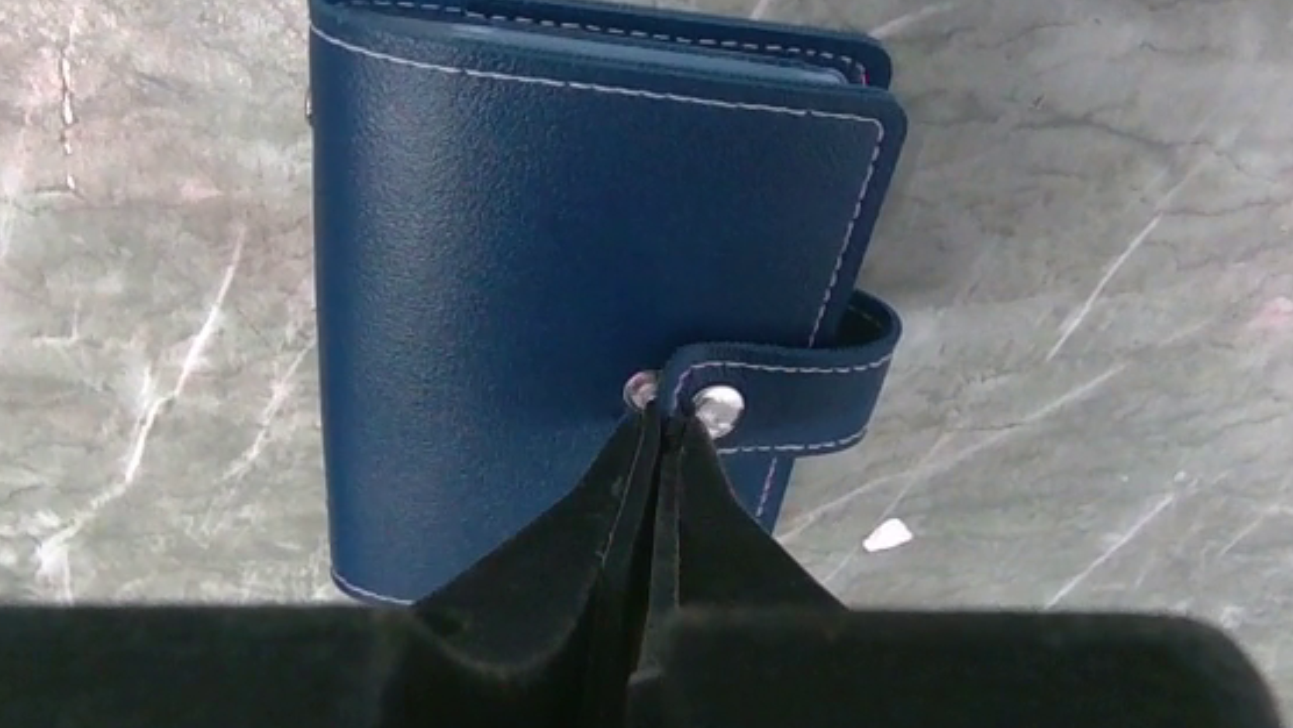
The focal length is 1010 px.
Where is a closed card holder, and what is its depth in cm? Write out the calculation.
Position in the image: (584, 263)
Edges: (317, 289), (854, 289)
Span in pixels = 854 - 317 = 537 px
True span ≈ 7.5 cm
Depth = focal length × true span / span in pixels = 1010 × 7.5 / 537 = 14.1 cm
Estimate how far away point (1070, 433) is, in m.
0.191
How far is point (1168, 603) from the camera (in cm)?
22.6
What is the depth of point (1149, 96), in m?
0.150
